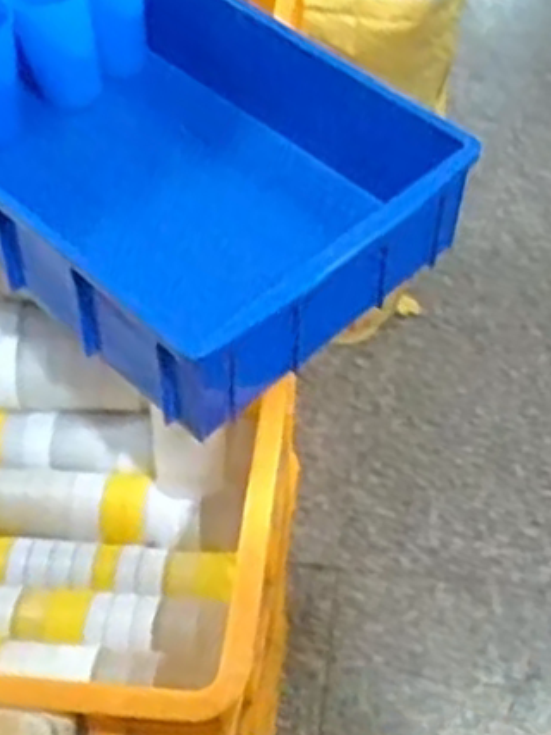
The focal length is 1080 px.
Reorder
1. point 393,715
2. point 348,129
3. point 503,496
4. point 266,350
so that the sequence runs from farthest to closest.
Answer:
point 503,496 → point 393,715 → point 348,129 → point 266,350

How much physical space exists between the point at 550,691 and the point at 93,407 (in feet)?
2.643

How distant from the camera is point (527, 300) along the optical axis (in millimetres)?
1790

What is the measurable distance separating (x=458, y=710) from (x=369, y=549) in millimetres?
249

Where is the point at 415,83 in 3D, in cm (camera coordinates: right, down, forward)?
(17.2, -34.6, 132.2)

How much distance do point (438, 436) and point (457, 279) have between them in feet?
1.042

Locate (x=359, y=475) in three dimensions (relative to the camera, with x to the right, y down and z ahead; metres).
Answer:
(0.122, 0.158, 1.562)

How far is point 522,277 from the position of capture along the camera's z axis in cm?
182.2

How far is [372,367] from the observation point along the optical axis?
5.495 feet

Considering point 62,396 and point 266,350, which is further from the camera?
point 62,396

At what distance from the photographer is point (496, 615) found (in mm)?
1445

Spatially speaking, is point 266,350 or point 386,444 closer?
point 266,350

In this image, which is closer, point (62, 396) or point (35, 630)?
point (35, 630)

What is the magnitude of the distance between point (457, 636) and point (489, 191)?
2.766 ft

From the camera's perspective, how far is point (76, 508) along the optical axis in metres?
0.851

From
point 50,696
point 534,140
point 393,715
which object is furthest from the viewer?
point 534,140

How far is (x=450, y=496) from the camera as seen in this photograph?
1547mm

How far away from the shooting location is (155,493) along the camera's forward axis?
0.846 m

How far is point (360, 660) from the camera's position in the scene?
139.1 cm

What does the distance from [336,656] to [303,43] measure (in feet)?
2.758

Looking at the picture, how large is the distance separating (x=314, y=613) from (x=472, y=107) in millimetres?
1098

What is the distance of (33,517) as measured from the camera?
33.51 inches

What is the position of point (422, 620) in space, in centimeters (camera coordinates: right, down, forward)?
(19.7, 33.9, 143.3)
